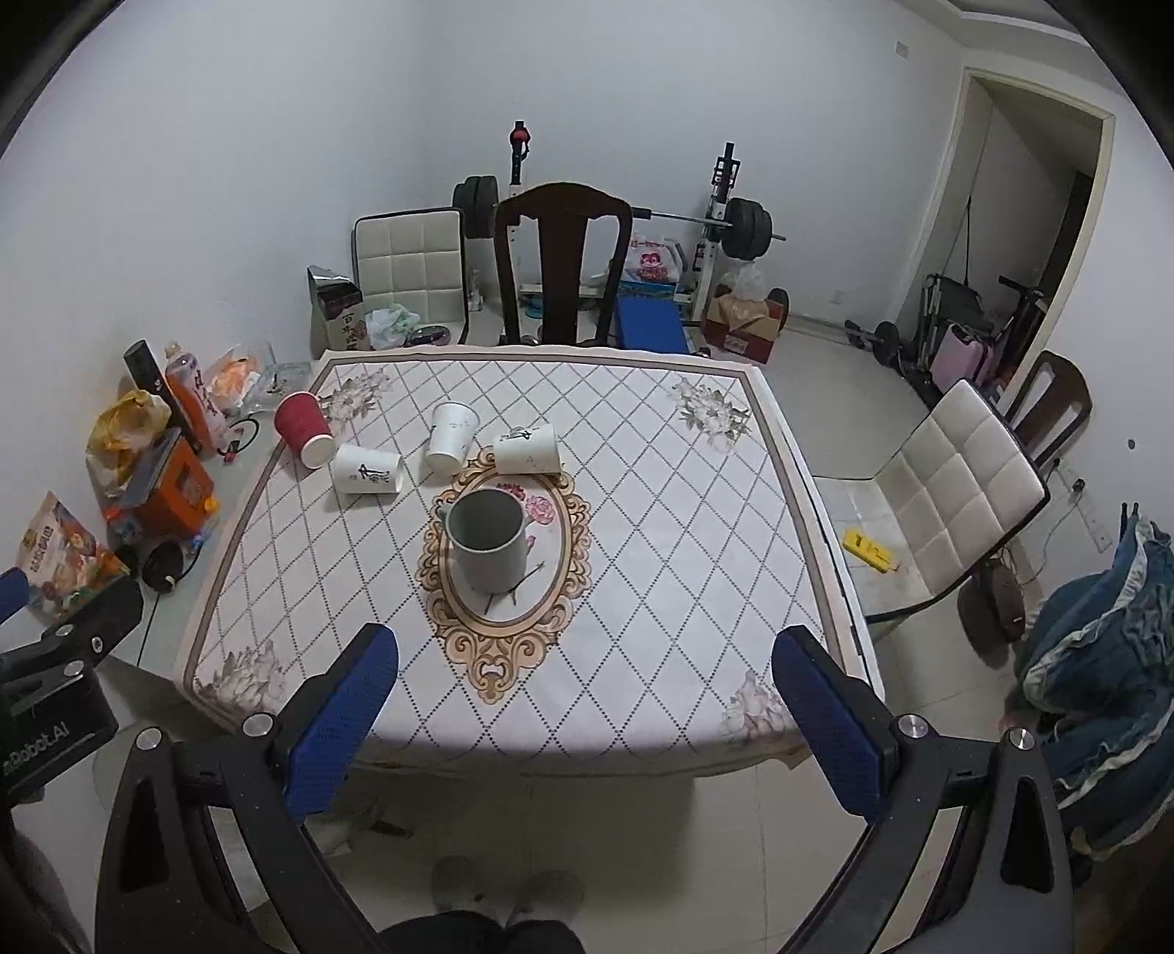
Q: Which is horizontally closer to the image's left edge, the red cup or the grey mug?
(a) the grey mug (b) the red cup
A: (b) the red cup
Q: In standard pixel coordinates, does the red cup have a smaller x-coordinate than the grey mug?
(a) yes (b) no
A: (a) yes
